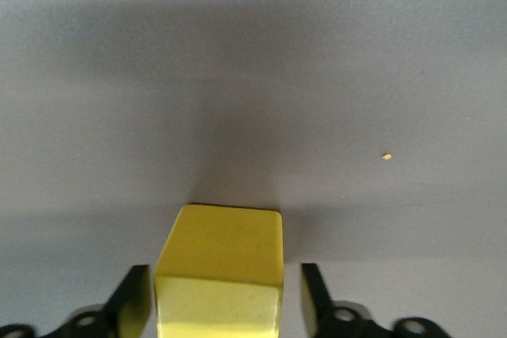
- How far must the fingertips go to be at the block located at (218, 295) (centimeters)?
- 2.8cm
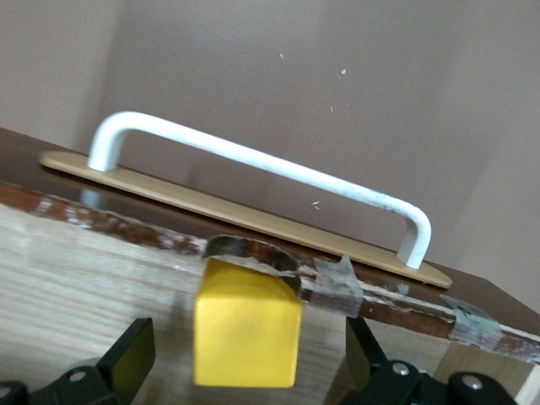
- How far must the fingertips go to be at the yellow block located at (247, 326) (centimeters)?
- 3.7cm
